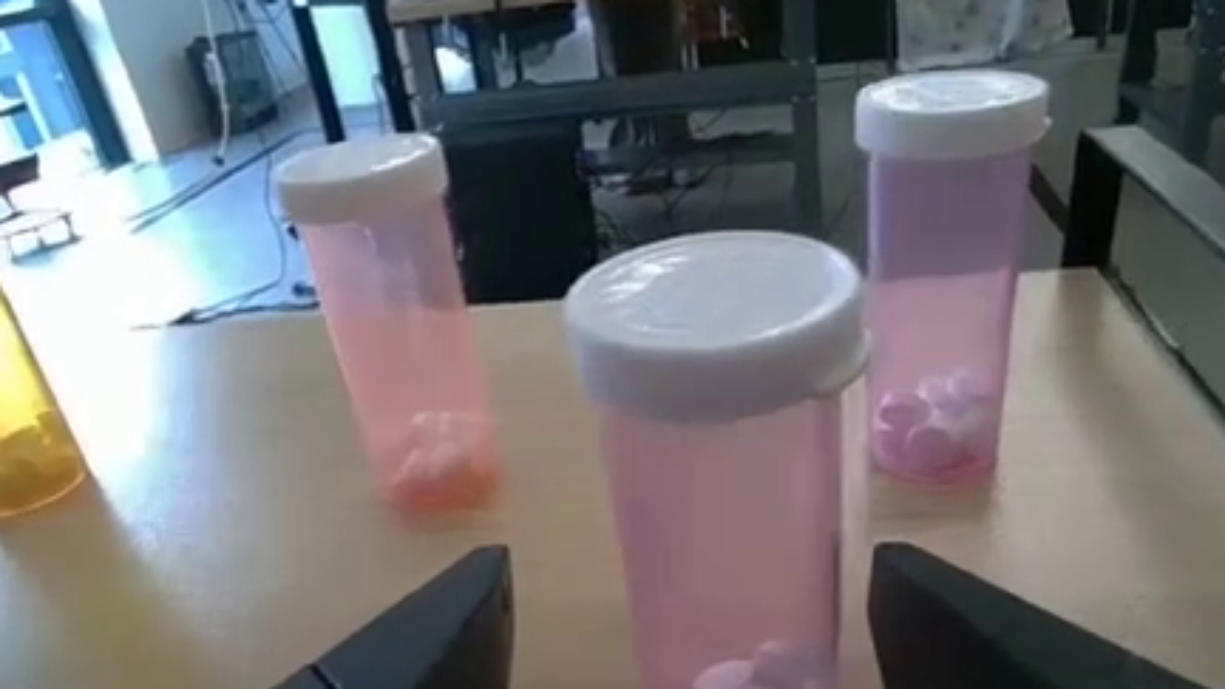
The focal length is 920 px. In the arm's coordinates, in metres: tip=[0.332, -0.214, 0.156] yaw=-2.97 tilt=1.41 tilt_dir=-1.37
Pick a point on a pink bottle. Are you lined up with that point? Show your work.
Pink bottle: pixel (721, 525)
Where the gripper would land if lowered vertically: (708, 578)
Error right in the image ≈ 0.002 m
Error up in the image ≈ -0.018 m (as if seen from straight overhead; perspective puts the point's pixel above the landing spot)
Image right, in the arm's axes = (cos(yaw), sin(yaw)) = (cos(-2.97), sin(-2.97)) = (-0.985, -0.171)
Image up, in the arm's axes = (-sin(yaw), cos(yaw)) = (0.171, -0.985)
Move = error right * image right + error up * image up = 0.002 * (-0.985, -0.171) + (-0.018) * (0.171, -0.985) = (-0.005, 0.017) m
New position = tip + move = (0.332, -0.214) + (-0.005, 0.017) = (0.327, -0.197) m
Length of the move = sqrt((-0.005)^2 + 0.017^2) = 0.018 m
Lined up (within 0.02 m)? 0.018 < 0.02, so yes
